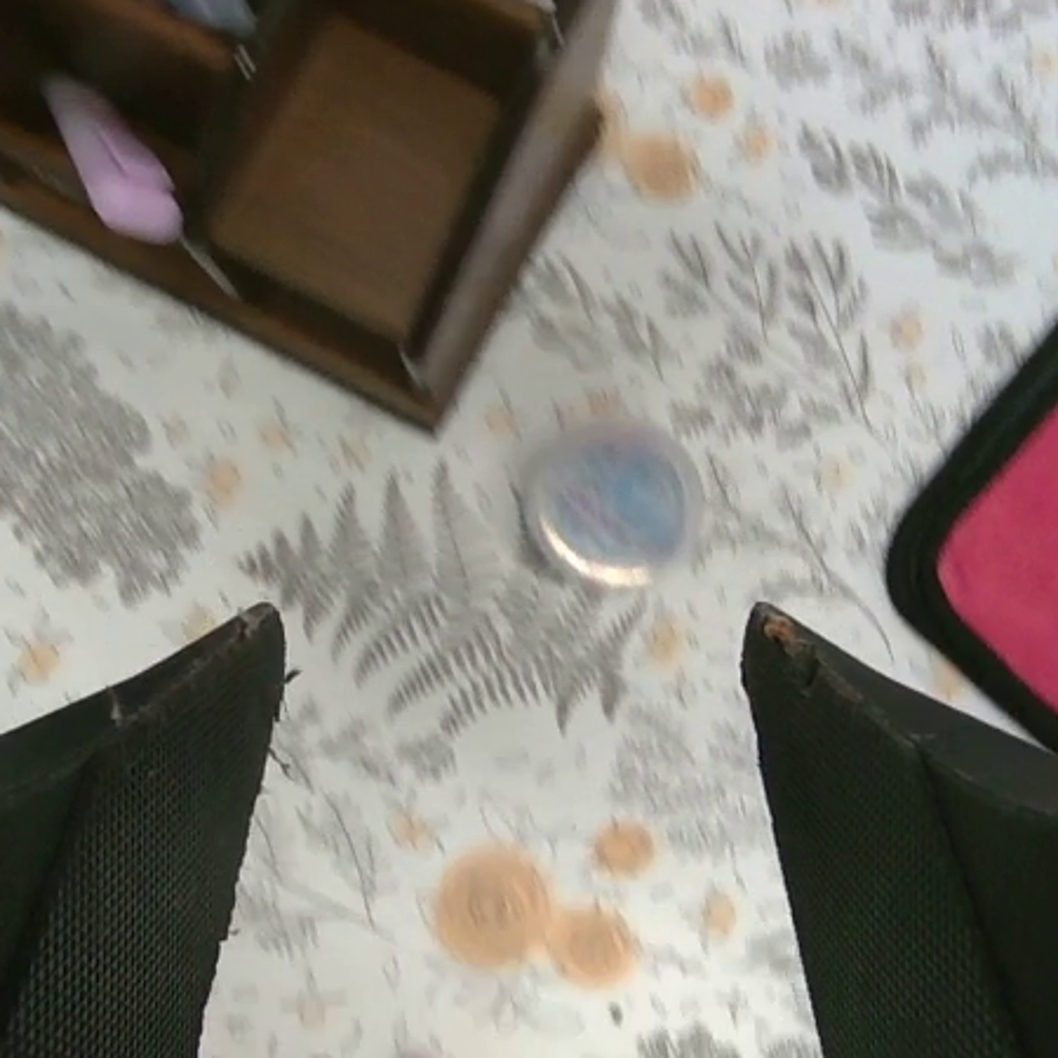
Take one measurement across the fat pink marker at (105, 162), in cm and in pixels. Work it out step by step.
True span ≈ 2.0 cm
Endpoints: (81, 174), (142, 144)
Apparent span = sqrt((142 - 81)^2 + (174 - 144)^2) = 68 px
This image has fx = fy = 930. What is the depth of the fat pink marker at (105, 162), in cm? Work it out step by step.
Depth = focal length * true span / apparent span = 930 * 2.0 / 68 = 27.4 cm
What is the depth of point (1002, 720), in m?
0.368
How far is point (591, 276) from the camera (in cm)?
37.2
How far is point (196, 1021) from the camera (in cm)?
11.4
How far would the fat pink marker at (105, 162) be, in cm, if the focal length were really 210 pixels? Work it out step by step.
Depth = focal length * true span / apparent span = 210 * 2.0 / 68 = 6.2 cm
